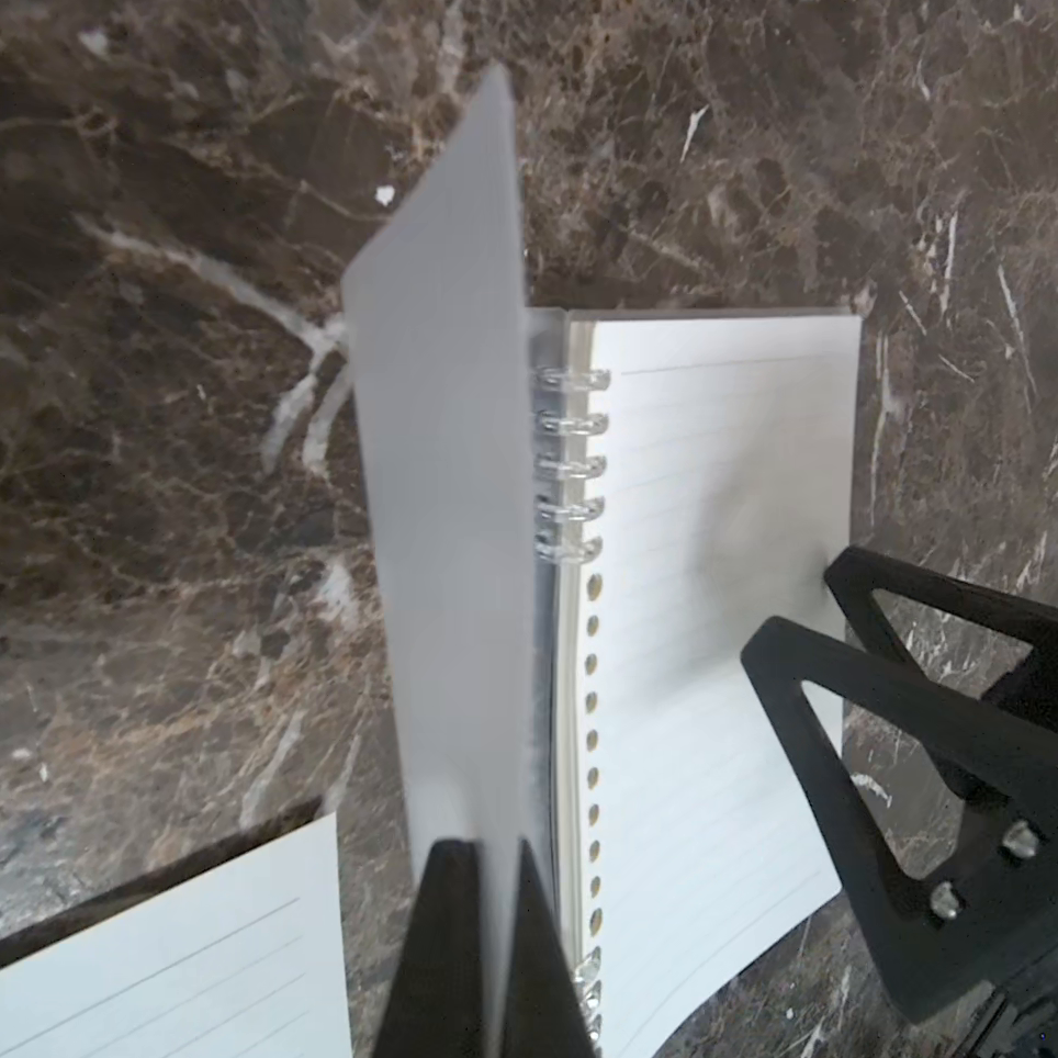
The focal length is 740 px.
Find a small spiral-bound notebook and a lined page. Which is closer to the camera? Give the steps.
Small spiral-bound notebook: pixel (608, 463), depth: about 19.0 cm
Lined page: pixel (726, 485), depth: about 22.2 cm
Depths: 19.0 < 22.2
Closer: small spiral-bound notebook
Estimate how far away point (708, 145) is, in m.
0.21
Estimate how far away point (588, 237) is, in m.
0.18
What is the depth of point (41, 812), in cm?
12.3
